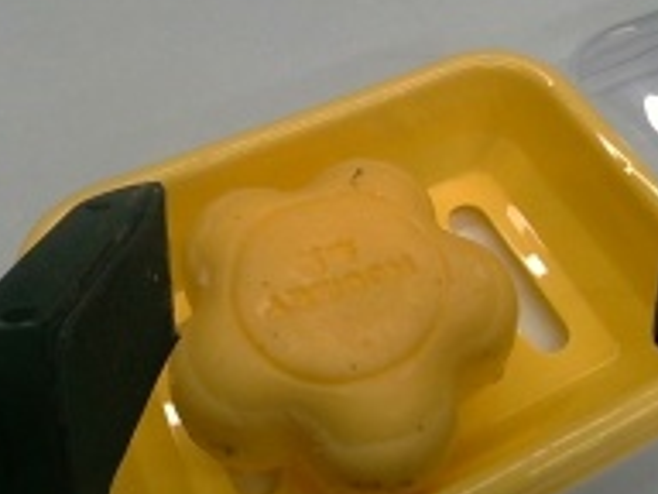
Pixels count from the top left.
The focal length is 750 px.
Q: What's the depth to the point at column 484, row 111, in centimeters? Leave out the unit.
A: 18.1
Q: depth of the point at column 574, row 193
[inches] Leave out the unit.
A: 6.7
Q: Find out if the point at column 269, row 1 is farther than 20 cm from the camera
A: Yes
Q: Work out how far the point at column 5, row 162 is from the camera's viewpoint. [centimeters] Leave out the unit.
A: 20.5
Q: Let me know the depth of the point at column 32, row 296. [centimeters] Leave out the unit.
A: 7.1
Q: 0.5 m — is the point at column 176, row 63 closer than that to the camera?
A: Yes
